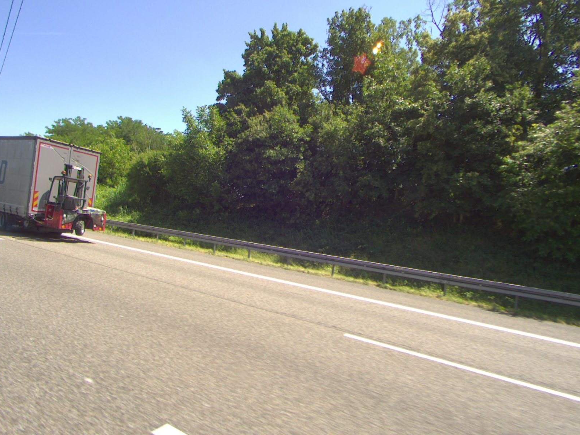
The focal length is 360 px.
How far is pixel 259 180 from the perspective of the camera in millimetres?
21568

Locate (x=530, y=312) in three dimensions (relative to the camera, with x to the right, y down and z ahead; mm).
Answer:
(6956, 2649, 10719)

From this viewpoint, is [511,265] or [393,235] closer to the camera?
[511,265]

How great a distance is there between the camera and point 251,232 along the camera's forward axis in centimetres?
2094

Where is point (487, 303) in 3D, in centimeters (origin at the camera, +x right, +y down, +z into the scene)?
(697, 293, 1297)

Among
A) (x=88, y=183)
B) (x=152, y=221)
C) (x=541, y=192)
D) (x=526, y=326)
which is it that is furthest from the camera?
(x=152, y=221)

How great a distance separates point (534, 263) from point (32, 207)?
19.3 meters

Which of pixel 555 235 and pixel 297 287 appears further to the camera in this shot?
pixel 555 235

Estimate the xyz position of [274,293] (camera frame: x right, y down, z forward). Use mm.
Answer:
(-366, 1744, 8497)

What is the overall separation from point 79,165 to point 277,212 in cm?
1201

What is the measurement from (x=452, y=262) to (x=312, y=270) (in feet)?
20.6

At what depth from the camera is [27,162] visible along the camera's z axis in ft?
42.5

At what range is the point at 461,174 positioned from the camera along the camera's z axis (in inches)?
619

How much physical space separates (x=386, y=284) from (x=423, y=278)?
1372mm

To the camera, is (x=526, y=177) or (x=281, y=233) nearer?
(x=526, y=177)

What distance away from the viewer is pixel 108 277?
7.57 meters

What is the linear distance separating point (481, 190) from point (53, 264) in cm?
1601

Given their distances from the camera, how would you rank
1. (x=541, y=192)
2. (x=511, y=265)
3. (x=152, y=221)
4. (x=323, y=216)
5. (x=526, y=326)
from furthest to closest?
(x=152, y=221)
(x=323, y=216)
(x=511, y=265)
(x=541, y=192)
(x=526, y=326)

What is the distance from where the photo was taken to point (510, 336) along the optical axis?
7.39m

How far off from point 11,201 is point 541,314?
1935 cm

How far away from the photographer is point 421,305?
32.1ft

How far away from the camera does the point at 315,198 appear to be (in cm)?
2116

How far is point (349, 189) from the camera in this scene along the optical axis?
18.9m
